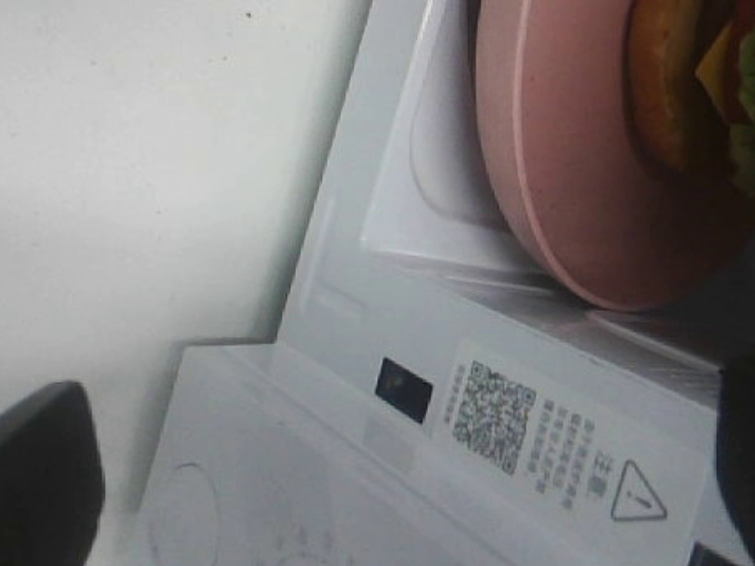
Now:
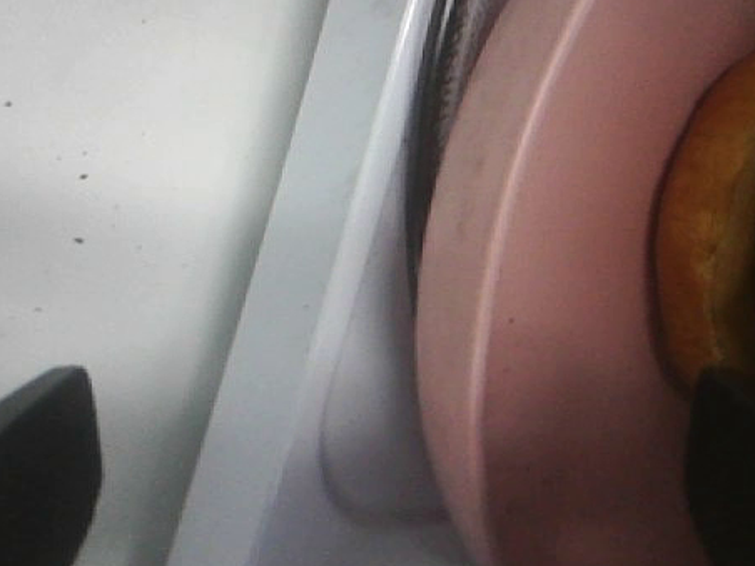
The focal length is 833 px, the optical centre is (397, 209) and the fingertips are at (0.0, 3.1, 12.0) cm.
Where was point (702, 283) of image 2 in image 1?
[659, 60]
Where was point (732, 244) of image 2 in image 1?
[679, 33]
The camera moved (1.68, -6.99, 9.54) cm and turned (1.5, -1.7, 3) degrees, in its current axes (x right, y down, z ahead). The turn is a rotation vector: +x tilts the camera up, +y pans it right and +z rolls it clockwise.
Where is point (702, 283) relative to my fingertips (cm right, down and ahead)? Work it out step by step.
Same point in image 1: (659, 60)
Lens distortion: small
Without the rotation = (659, 60) rotated by (-1.5, 1.7, -3) degrees = (677, 67)
Parallax in y = 67 - 283 = -216 px
Pixels from centre = 67 - 209 = -142 px
Depth = (focal length * move down - pixels from centre * move ahead) / parallax = (833 * (-6.99) - (-142) * 9.54) / (-216) = (-5822.67 - (-1354.68)) / (-216) = -4467.99 / (-216) = 20.7 cm
Right of the camera = (x - centre x) * depth / focal length = (702 - 397) * 20.7 / 833 = 7.6 cm
Down from the camera = (y - centre y) * depth / focal length = (283 - 209) * 20.7 / 833 = 1.8 cm
Offset = (right, down, depth) - fingertips = (7.6, 1.8, 20.7) - (0.0, 3.1, 12.0) = (7.6, -1.3, 8.7) cm
Would the fingertips close on that exact spot? no
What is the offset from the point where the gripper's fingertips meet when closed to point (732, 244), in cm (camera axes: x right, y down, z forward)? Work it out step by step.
Same point in image 1: (679, 33)
Lens distortion: small
Without the rotation = (679, 33) rotated by (-1.5, 1.7, -3) degrees = (696, 39)
Parallax in y = 39 - 244 = -205 px
Pixels from centre = 39 - 209 = -170 px
Depth = (focal length * move down - pixels from centre * move ahead) / parallax = (833 * (-6.99) - (-170) * 9.54) / (-205) = (-5822.67 - (-1621.8)) / (-205) = -4200.87 / (-205) = 20.5 cm
Right of the camera = (x - centre x) * depth / focal length = (732 - 397) * 20.5 / 833 = 8.2 cm
Down from the camera = (y - centre y) * depth / focal length = (244 - 209) * 20.5 / 833 = 0.9 cm
Offset = (right, down, depth) - fingertips = (8.2, 0.9, 20.5) - (0.0, 3.1, 12.0) = (8.2, -2.2, 8.5) cm
Would the fingertips close on that exact spot? no
